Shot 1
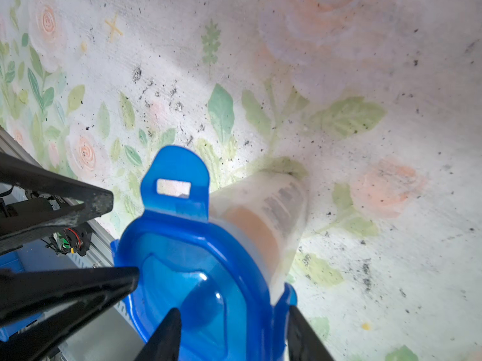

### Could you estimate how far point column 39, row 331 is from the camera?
~8.5 centimetres.

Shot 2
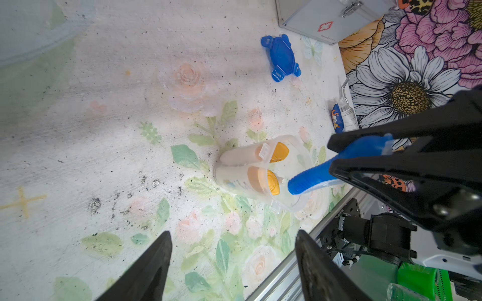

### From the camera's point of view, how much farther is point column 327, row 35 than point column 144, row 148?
~25.4 centimetres.

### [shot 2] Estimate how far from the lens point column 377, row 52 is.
~55.5 centimetres.

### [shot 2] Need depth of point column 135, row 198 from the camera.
~22.7 centimetres.

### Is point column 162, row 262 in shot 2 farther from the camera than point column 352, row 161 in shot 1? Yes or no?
No.

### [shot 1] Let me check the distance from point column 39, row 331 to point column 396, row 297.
~25.6 centimetres.

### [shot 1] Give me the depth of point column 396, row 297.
~19.7 centimetres.

